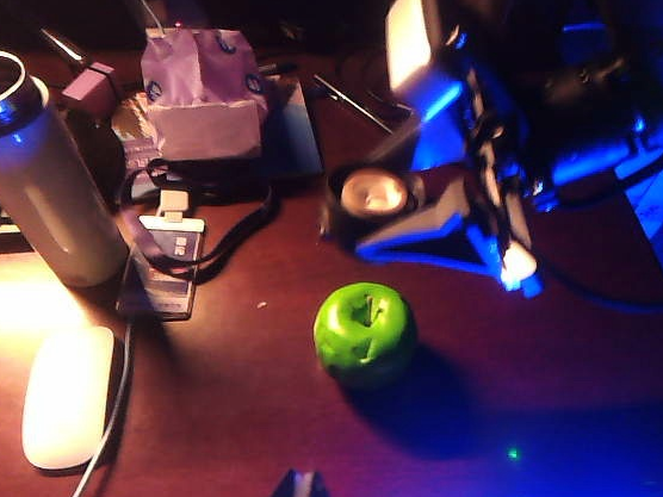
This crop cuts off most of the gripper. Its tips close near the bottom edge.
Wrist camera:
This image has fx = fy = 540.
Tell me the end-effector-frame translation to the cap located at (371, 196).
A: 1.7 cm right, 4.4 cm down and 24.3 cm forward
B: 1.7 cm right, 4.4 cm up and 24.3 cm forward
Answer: A
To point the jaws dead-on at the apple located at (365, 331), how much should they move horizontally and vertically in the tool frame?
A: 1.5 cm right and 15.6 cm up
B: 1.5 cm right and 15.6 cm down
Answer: B
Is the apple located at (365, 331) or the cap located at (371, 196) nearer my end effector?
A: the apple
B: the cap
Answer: B
